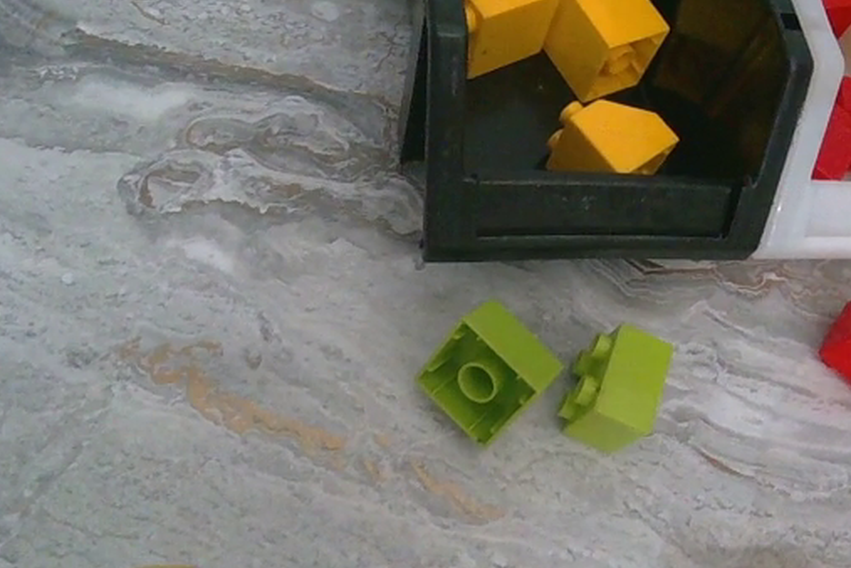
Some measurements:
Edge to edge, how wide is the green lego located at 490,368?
About 3.7 centimetres across.
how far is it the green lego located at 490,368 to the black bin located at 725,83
roughly 13.5 centimetres
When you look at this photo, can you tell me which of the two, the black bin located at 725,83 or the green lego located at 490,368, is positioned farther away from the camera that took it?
Looks like the black bin.
